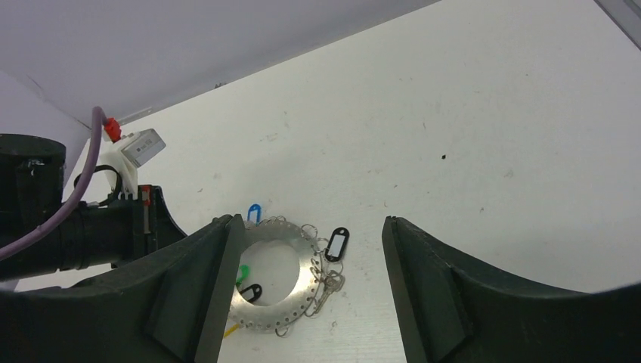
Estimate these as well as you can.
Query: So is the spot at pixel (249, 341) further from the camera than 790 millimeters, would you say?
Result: No.
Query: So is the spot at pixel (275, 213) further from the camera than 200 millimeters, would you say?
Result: Yes.
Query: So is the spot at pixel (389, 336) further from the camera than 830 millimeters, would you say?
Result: No.
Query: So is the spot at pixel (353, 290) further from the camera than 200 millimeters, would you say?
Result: Yes.
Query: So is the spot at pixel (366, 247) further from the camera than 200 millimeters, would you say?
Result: Yes.
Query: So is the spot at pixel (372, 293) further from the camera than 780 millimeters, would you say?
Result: No.
